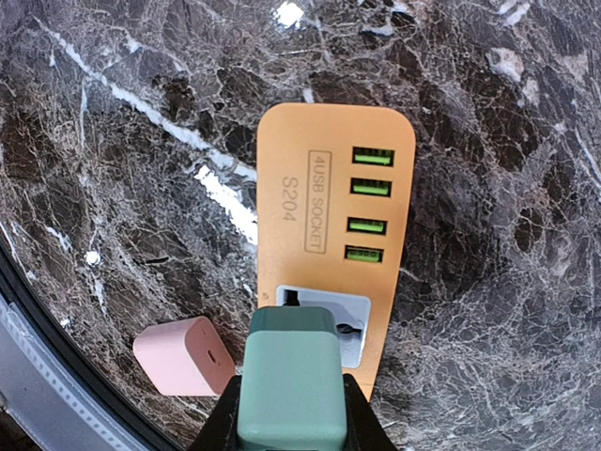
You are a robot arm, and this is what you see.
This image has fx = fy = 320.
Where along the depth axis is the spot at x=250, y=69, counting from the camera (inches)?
Looks like 4.8 inches.
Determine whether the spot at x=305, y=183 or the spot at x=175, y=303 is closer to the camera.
The spot at x=305, y=183 is closer to the camera.
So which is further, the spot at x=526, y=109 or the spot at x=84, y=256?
The spot at x=84, y=256 is further away.
